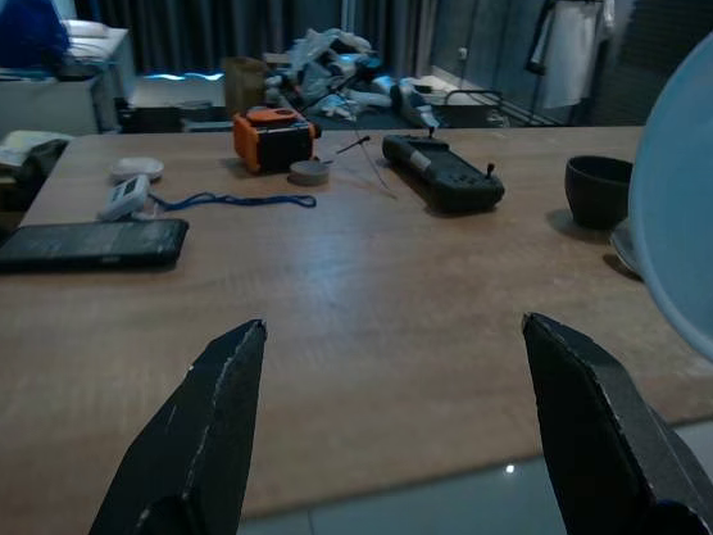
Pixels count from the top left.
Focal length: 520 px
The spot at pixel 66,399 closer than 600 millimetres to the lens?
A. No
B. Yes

B

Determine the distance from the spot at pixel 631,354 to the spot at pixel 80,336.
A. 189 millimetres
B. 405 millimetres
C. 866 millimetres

B

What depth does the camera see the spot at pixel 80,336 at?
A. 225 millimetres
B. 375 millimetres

B

